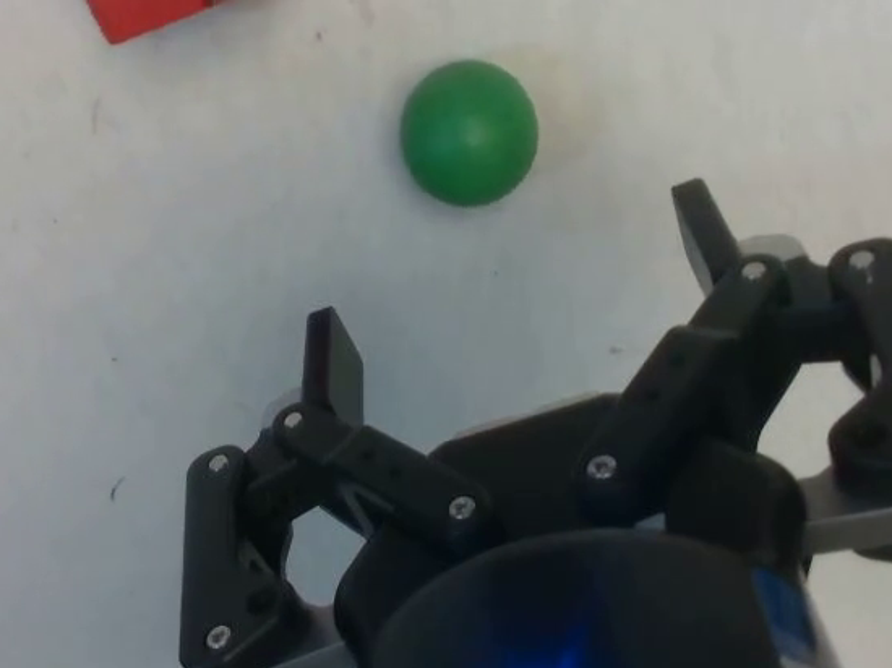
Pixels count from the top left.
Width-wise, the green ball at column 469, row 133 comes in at 0.04 m.
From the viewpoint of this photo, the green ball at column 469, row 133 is 0.30 m away.
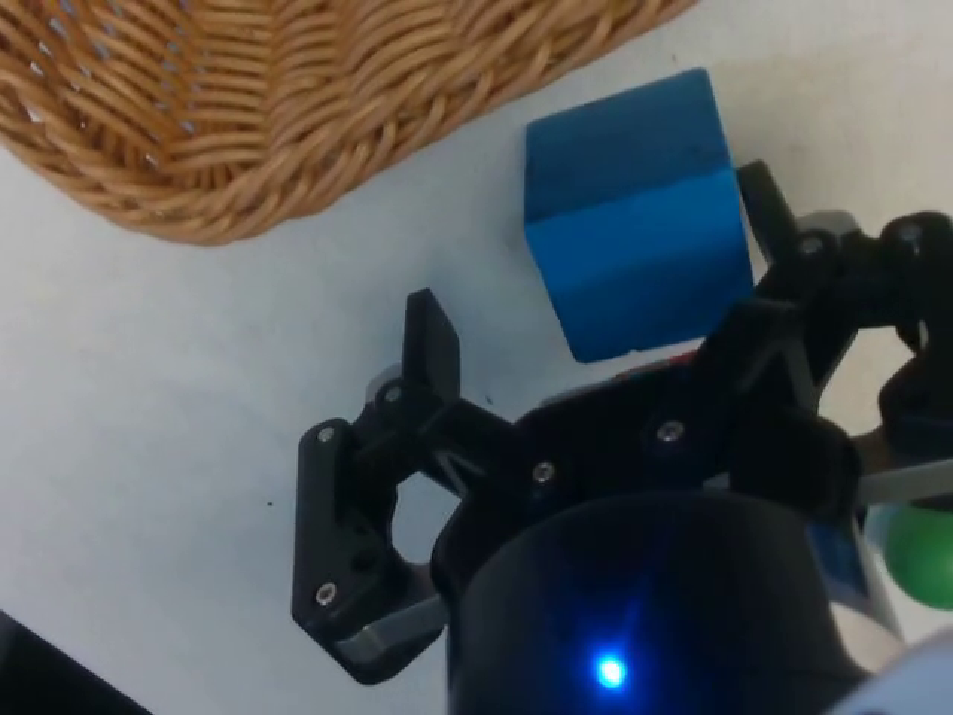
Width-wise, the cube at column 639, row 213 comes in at 0.05 m.
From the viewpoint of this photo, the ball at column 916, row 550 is 0.33 m away.
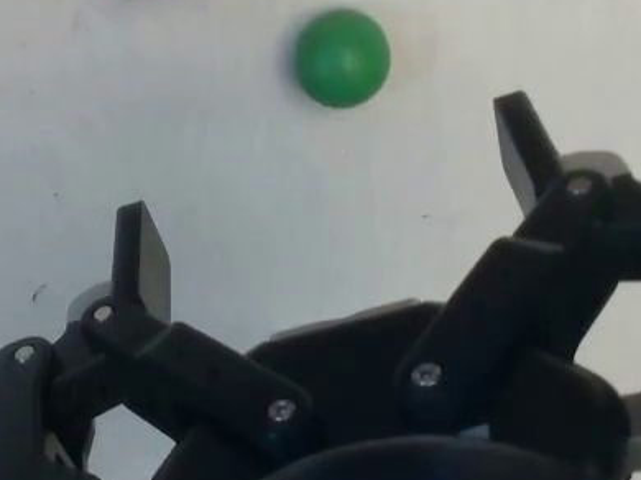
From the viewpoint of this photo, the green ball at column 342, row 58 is 0.44 m away.
